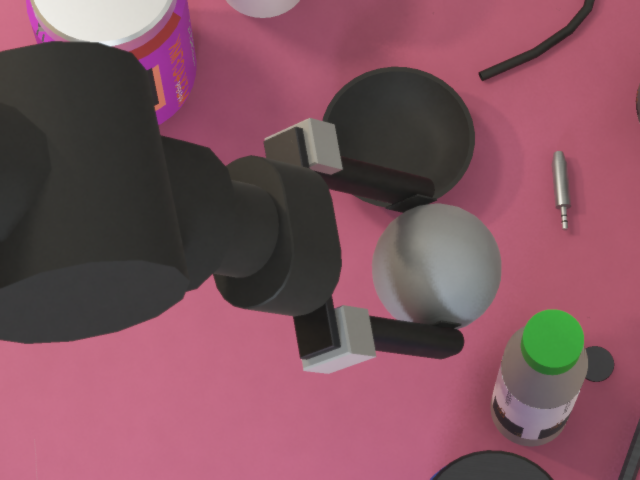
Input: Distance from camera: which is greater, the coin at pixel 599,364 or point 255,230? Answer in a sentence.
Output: Of the coin at pixel 599,364 and point 255,230, the one farther from the camera is the coin at pixel 599,364.
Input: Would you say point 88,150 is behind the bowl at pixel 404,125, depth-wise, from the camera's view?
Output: no
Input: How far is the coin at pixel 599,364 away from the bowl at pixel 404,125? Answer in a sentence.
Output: Measured in 3D, the distance from the coin at pixel 599,364 to the bowl at pixel 404,125 is 17.9 cm.
